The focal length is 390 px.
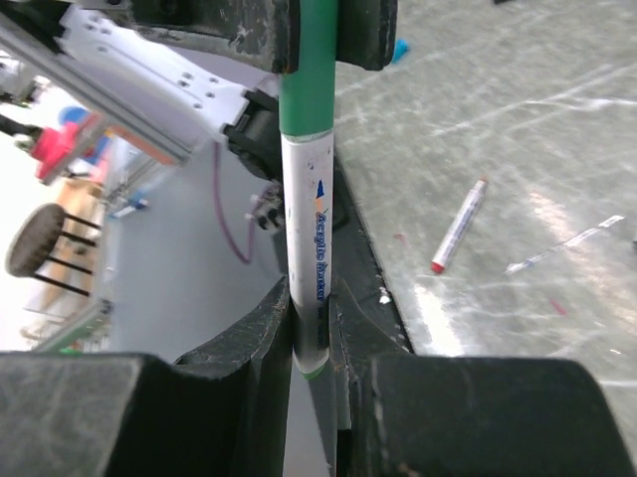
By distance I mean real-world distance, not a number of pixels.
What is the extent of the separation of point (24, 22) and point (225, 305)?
0.38 meters

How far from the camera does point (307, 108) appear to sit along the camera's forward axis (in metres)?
0.08

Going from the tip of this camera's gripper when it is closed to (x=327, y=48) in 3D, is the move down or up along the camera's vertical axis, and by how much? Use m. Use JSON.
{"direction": "up", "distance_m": 0.056}

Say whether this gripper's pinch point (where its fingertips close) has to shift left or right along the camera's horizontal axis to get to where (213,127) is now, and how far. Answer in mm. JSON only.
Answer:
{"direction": "left", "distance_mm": 118}

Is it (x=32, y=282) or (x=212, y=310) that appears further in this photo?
(x=32, y=282)

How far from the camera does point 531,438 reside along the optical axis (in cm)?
3.0

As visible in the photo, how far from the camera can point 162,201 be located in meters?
0.78

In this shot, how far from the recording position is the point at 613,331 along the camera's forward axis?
29.8 centimetres

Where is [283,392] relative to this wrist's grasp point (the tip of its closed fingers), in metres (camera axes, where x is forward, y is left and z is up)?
(-0.050, 0.006, -0.021)

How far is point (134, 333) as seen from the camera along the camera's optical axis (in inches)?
25.58

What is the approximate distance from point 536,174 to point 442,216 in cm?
9.9

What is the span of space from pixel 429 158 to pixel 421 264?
0.439 ft

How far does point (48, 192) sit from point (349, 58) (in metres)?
2.77

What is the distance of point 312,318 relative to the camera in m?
0.12

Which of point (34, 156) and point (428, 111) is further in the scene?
point (34, 156)

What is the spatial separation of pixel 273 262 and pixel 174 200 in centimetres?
33.1

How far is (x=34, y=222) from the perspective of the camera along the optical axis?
1.63m

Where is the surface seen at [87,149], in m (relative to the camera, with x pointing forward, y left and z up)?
(1.208, 0.745, 0.272)

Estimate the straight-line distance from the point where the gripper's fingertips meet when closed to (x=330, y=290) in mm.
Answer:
28

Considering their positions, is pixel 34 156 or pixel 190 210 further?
pixel 34 156

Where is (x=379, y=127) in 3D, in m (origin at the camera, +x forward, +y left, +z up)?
(0.529, -0.073, 0.148)

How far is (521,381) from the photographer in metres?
0.03

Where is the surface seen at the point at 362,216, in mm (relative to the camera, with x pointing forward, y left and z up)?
(481, -45, 25)

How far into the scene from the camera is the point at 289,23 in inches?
2.53

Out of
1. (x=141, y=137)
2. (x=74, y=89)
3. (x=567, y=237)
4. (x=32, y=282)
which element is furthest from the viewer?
(x=32, y=282)

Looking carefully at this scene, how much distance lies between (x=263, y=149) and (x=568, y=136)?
31.1 centimetres

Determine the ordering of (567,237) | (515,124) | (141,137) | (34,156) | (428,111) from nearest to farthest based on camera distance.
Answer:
(567,237)
(515,124)
(428,111)
(141,137)
(34,156)
